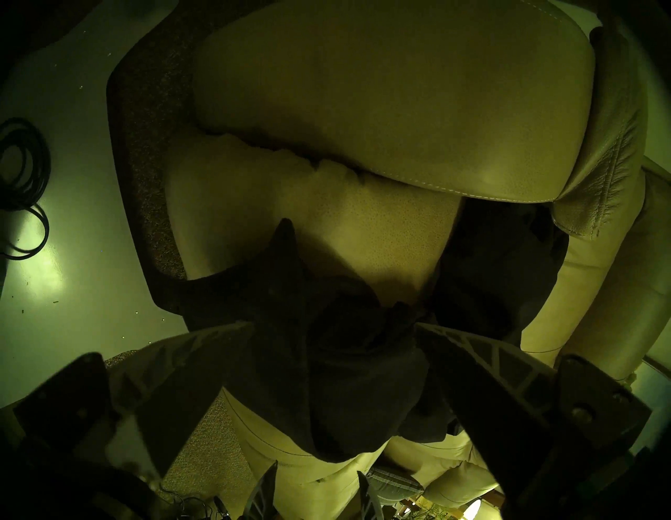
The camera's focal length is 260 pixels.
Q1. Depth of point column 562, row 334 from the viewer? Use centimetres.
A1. 59.4 cm

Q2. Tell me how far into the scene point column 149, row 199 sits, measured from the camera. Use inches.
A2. 17.9 in

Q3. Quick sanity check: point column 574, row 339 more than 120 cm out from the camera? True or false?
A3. False

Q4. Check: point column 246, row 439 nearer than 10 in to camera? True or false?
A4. False

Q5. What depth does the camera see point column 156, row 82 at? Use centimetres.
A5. 37.3 cm

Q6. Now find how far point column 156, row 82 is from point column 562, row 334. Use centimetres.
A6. 108.7 cm

